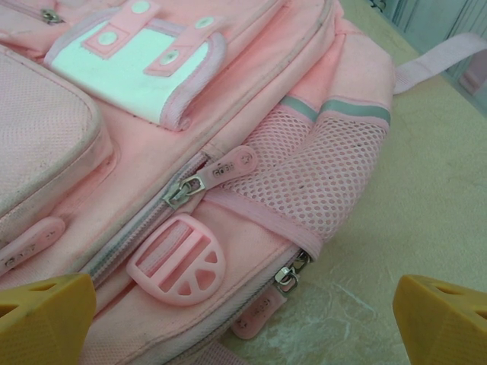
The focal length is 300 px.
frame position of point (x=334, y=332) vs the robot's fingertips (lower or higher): Lower.
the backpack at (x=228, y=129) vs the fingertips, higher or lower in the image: Higher.
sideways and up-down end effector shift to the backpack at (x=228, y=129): Left 1.0 centimetres and up 3.0 centimetres.
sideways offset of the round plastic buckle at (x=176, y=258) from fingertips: Left 2.8 centimetres.
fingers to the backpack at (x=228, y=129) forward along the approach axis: 8.0 centimetres.
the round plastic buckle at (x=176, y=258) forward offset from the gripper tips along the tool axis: 2.3 centimetres.
